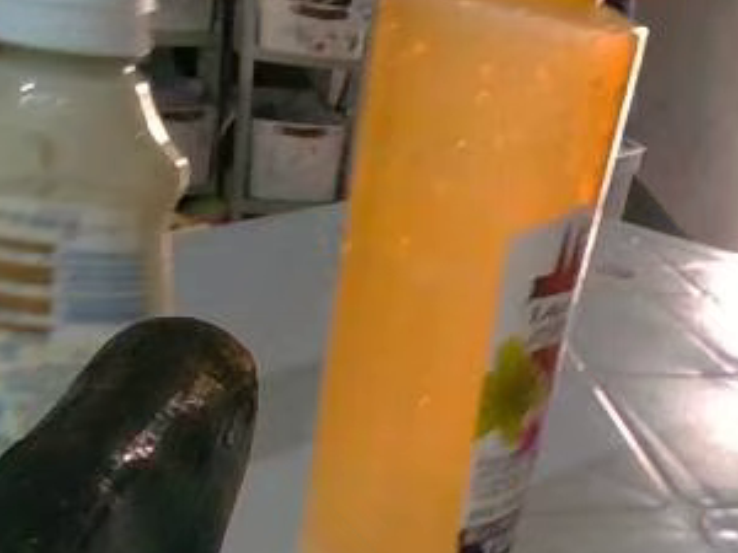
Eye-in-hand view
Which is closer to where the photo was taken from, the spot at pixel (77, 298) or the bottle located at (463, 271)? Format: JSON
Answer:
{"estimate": "bottle located at (463, 271)"}
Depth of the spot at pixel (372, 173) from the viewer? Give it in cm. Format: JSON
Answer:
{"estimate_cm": 19.8}
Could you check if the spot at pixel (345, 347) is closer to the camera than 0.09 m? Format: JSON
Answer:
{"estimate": false}
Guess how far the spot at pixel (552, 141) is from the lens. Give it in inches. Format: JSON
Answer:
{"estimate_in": 7.2}
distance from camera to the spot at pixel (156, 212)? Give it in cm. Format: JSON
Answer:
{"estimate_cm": 25.7}
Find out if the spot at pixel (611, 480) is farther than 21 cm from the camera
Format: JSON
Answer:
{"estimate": true}
